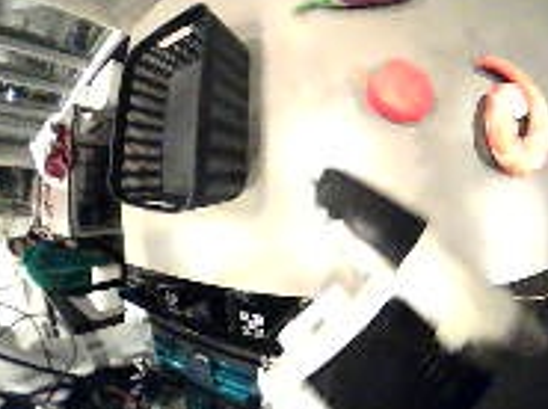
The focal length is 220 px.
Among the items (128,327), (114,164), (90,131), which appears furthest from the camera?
(90,131)

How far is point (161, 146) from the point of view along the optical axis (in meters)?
0.516

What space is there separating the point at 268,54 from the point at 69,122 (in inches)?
64.16

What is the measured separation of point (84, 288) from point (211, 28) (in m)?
1.600

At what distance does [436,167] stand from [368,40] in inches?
8.60

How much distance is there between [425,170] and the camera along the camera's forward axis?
0.271 m

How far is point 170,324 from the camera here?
457mm

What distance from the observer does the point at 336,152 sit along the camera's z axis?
0.327m

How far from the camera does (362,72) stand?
0.961ft

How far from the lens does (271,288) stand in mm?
394

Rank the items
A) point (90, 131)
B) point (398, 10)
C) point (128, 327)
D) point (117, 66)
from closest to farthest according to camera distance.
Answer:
1. point (398, 10)
2. point (128, 327)
3. point (117, 66)
4. point (90, 131)

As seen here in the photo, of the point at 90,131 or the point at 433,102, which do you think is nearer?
the point at 433,102

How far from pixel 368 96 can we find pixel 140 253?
0.689 metres

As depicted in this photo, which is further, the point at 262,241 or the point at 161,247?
the point at 161,247

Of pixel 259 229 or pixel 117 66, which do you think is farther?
pixel 117 66

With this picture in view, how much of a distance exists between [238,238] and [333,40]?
0.394 meters

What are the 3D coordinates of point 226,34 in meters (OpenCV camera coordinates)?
(-0.075, -0.290, 0.306)

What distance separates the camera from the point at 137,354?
1.517 feet

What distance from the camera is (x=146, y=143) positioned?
0.475 meters

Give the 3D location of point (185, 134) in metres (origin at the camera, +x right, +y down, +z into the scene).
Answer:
(-0.206, -0.159, 0.474)

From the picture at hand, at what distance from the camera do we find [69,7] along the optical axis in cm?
68.5

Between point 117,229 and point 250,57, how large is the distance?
62.28 inches

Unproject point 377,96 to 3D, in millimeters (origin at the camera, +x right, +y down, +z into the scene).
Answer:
(130, -126, 240)
